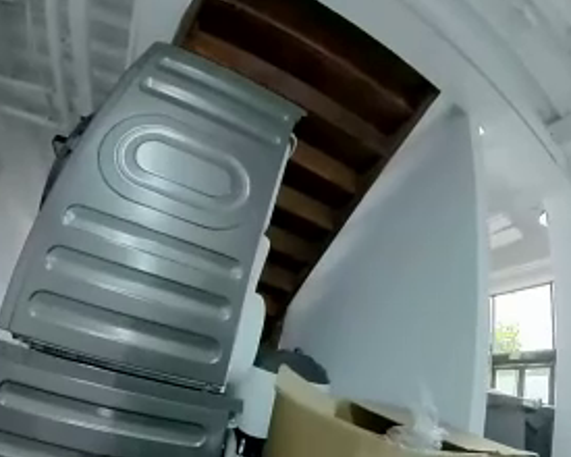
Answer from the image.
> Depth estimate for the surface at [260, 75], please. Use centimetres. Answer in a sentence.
From the lens, the surface at [260, 75] is about 156.0 centimetres away.
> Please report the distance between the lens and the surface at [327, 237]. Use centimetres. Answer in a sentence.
Looking through the camera, the surface at [327, 237] is about 204.9 centimetres away.
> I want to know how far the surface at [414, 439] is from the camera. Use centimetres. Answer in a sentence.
From where the picture was taken, the surface at [414, 439] is about 54.0 centimetres away.
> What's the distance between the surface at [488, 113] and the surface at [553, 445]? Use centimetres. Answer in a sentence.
The Euclidean distance from the surface at [488, 113] to the surface at [553, 445] measures 174.4 centimetres.
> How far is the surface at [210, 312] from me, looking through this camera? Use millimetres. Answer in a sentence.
From the lens, the surface at [210, 312] is about 641 millimetres away.
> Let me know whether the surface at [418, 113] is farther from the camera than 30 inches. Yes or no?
yes
